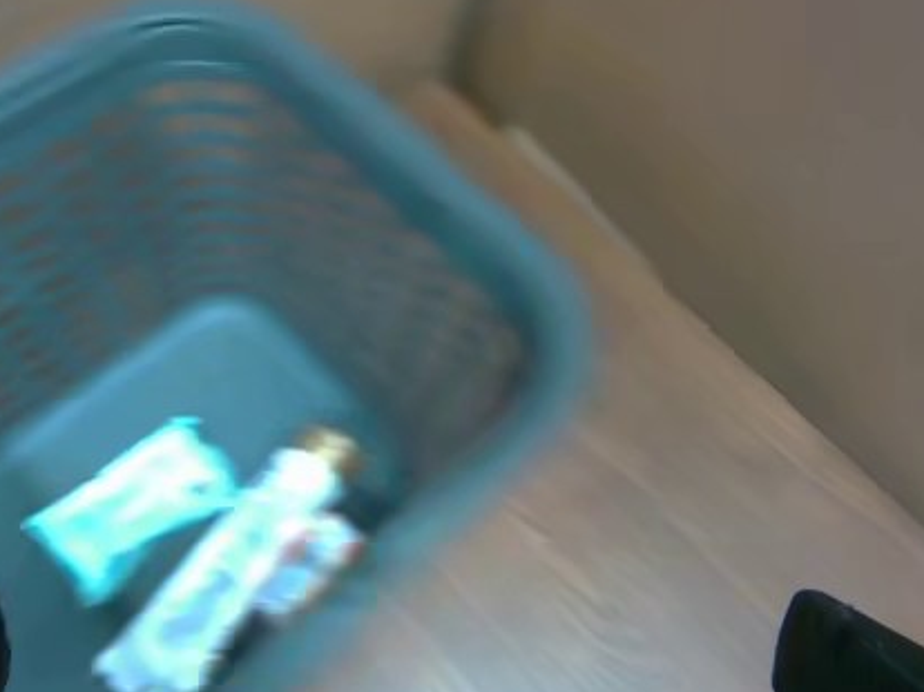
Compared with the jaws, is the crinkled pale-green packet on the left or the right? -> left
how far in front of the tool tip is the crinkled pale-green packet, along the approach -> approx. 13.7 inches
